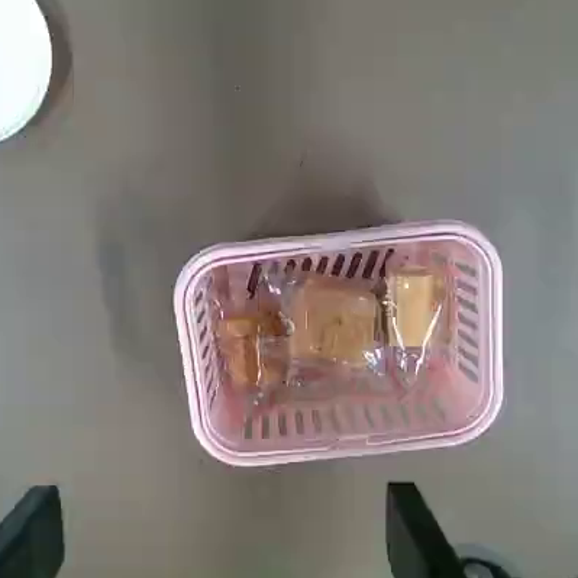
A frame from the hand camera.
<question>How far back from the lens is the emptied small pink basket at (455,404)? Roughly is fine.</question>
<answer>55 centimetres.</answer>
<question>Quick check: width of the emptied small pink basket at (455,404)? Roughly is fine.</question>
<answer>27 centimetres.</answer>
